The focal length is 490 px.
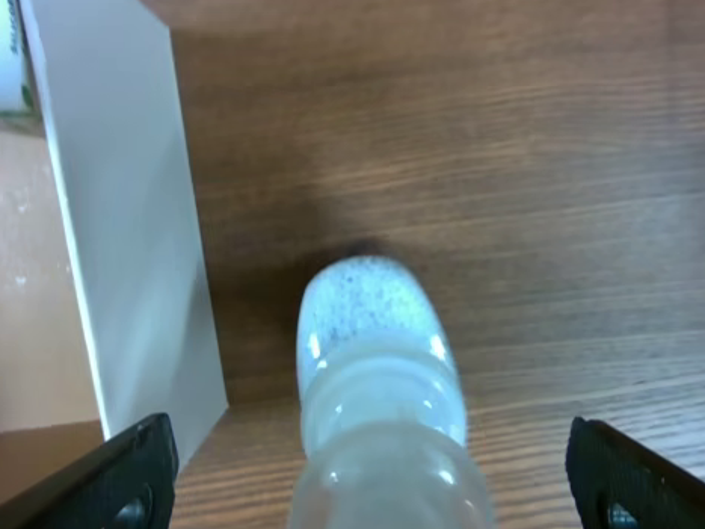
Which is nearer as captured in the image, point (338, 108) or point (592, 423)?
point (592, 423)

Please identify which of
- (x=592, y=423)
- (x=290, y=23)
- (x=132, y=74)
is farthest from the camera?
(x=290, y=23)

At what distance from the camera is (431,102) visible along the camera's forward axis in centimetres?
23.2

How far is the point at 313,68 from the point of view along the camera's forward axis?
9.17 inches

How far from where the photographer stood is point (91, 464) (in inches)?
2.84

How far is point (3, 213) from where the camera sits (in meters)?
0.245

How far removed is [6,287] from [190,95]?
5.13 inches

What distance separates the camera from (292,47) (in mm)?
232

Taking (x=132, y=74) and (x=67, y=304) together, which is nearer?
(x=132, y=74)

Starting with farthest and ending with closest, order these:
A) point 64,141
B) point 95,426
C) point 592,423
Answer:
point 95,426, point 64,141, point 592,423

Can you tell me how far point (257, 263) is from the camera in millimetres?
243

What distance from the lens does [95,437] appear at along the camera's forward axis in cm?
24.7

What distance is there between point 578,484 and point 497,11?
21.4 centimetres

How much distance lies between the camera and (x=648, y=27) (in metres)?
0.225

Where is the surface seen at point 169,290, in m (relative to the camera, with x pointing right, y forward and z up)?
(-0.072, 0.198, -0.010)

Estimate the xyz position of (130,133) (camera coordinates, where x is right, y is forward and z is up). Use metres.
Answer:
(-0.080, 0.182, 0.047)

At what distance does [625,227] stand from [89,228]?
0.756ft

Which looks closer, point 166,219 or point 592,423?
point 592,423

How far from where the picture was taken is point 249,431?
25.2cm

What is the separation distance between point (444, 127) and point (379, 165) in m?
0.036

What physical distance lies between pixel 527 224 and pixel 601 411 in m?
0.105

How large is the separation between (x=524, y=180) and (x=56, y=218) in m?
0.228

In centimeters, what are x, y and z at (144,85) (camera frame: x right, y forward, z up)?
(-8.3, 20.0, 7.2)
